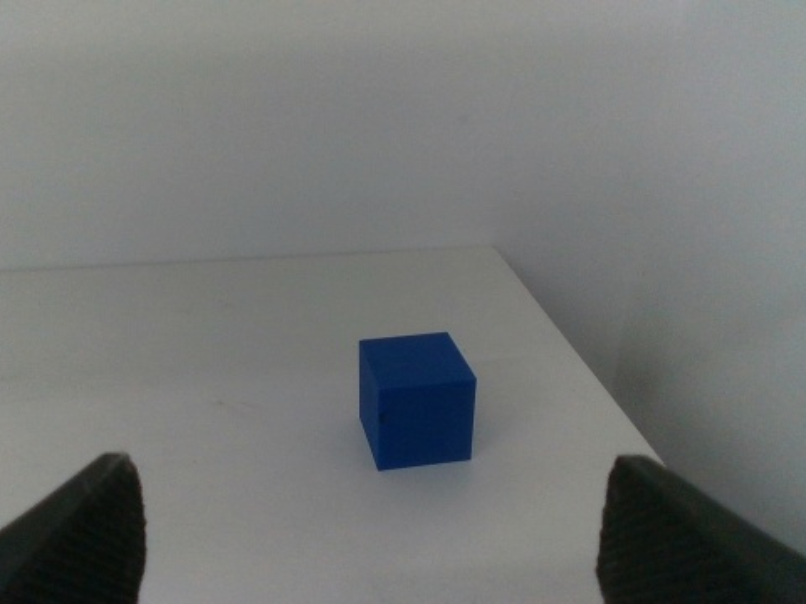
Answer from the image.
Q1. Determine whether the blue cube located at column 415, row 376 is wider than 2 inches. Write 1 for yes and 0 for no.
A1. 1

